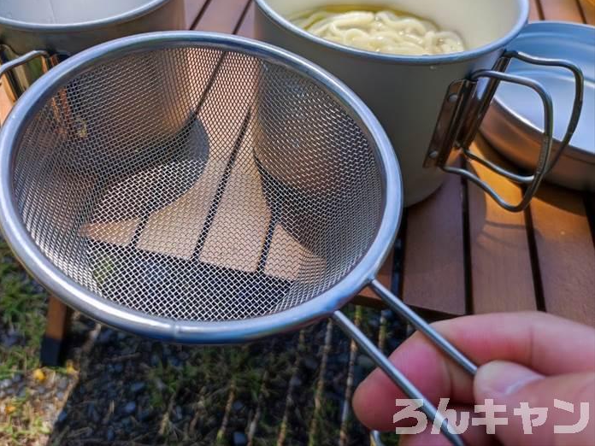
Q1. Tell me the width of the strainer mesh screen in the real world. Give it in cm. Return JSON.
A1. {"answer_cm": 12.2}

Q2. From this vantage point, how far off is the strainer metal rim at column 167, row 325, in cm? Return JSON.
A2. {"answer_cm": 19.7}

Q3. Looking at this photo, what's the depth of the strainer mesh screen, in cm? Return JSON.
A3. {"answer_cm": 28.7}

